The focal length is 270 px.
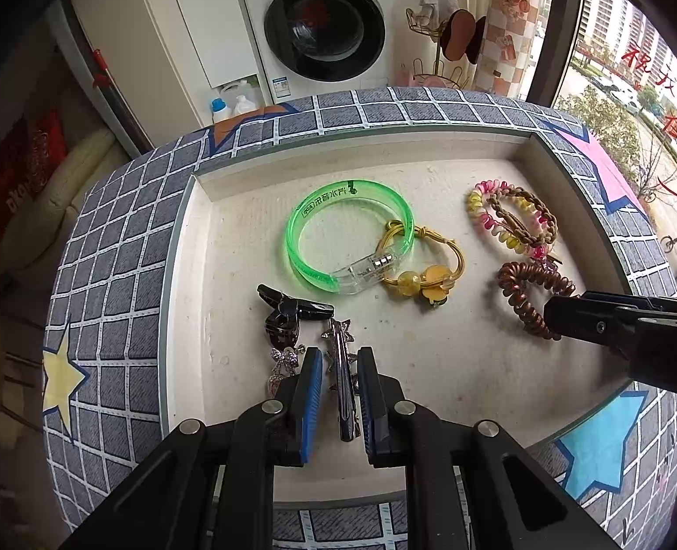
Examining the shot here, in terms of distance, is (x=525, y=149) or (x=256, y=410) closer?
(x=256, y=410)

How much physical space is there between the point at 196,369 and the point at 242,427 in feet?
0.309

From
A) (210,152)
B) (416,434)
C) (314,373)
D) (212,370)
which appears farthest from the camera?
(210,152)

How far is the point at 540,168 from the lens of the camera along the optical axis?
0.172 metres

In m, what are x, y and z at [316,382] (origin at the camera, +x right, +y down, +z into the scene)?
(-0.008, 0.041, 0.097)

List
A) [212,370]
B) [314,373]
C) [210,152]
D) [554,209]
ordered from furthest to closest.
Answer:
[210,152]
[554,209]
[212,370]
[314,373]

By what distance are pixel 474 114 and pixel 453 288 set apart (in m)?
0.220

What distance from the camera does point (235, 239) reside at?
17.9cm

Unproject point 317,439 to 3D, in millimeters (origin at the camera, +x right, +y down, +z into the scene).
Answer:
(-11, 83, 119)

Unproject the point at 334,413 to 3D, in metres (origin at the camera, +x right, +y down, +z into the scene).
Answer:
(-0.002, 0.070, 0.124)

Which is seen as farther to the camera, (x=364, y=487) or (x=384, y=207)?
(x=384, y=207)

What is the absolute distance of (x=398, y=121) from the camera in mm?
228

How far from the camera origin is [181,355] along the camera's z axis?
5.08 inches

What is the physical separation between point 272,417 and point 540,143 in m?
0.265

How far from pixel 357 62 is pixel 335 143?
3.179 ft

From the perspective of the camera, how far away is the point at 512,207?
167 millimetres

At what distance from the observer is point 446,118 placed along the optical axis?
228mm

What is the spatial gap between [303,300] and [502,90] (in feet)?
3.317

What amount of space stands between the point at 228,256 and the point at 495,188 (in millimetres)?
199

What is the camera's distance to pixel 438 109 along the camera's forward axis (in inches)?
9.24

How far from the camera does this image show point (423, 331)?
13.8 centimetres

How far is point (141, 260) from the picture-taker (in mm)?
188

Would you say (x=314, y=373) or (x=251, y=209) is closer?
(x=314, y=373)
